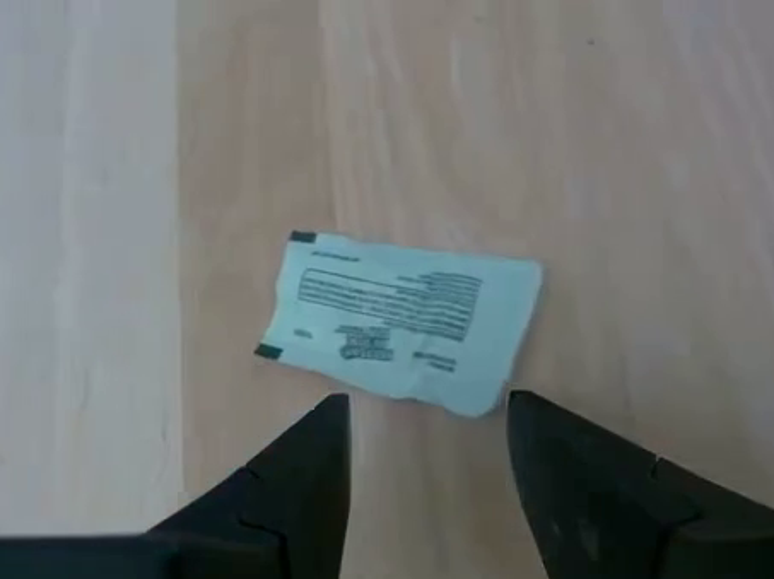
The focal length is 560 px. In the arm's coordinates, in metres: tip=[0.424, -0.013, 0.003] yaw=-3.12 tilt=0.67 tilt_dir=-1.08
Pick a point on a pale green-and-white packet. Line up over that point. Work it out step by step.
Pale green-and-white packet: at (400, 318)
Going straight down, the gripper lands at: (436, 413)
Gap right in the image ≈ -0.008 m
Gap up in the image ≈ 0.021 m
Image right, in the arm's axes = (cos(yaw), sin(yaw)) = (cos(-3.12), sin(-3.12)) = (-1.000, -0.022)
Image up, in the arm's axes = (-sin(yaw), cos(yaw)) = (0.022, -1.000)
Move = gap right · image right + gap up · image up = -0.008 · (-1.000, -0.022) + 0.021 · (0.022, -1.000) = (0.008, -0.021) m
Target = tip + move = (0.424, -0.013) + (0.008, -0.021) = (0.432, -0.034) m
Distance to move = √(0.008² + (-0.021)²) = 0.022 m
Already lined up (within 0.02 m)? 0.022 ≥ 0.02, so no
